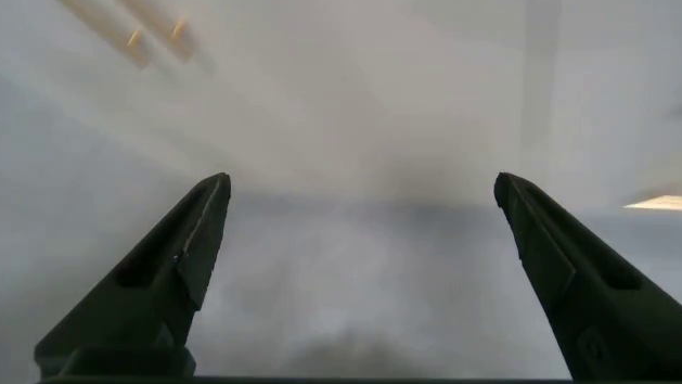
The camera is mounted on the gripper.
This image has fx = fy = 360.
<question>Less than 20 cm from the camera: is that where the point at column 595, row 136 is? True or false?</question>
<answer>false</answer>
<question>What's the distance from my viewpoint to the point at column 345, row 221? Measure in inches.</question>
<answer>Roughly 34.5 in from the viewpoint.</answer>
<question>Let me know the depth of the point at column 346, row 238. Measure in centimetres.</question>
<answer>Looks like 85.7 cm.</answer>
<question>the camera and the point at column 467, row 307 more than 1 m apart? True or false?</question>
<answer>false</answer>
